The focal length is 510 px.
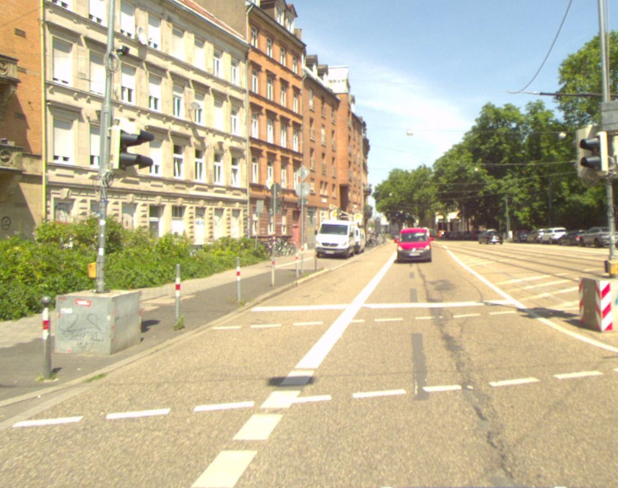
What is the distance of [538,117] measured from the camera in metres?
66.3

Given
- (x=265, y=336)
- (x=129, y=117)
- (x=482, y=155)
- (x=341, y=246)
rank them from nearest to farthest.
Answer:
(x=265, y=336) < (x=129, y=117) < (x=341, y=246) < (x=482, y=155)

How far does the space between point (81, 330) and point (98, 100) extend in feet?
9.93

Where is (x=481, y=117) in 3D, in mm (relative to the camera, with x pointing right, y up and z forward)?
(25579, 18495, 71359)

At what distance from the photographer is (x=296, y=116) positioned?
43684 mm

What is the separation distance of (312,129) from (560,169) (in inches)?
1060

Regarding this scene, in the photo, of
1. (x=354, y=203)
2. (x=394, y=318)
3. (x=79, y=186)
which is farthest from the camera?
(x=354, y=203)

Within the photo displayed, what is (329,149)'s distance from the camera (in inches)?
2011

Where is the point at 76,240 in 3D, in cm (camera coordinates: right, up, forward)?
(-701, 13, 1739)

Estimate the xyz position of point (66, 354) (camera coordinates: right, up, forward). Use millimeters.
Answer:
(-3000, -1408, 7167)

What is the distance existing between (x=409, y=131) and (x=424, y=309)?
27.9 m

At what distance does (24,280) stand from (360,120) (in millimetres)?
55860

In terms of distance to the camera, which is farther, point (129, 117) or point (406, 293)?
point (129, 117)

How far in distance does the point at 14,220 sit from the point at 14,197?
939mm

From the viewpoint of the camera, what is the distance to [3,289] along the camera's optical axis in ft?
34.5

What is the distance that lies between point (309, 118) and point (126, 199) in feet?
74.1

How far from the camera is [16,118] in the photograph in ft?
74.2

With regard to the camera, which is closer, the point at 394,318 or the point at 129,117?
the point at 394,318

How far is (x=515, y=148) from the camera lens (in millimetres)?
69150

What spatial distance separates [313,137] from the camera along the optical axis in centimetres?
4755

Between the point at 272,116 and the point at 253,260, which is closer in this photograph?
the point at 253,260

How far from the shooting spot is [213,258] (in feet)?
71.1

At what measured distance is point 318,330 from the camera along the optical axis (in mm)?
8931
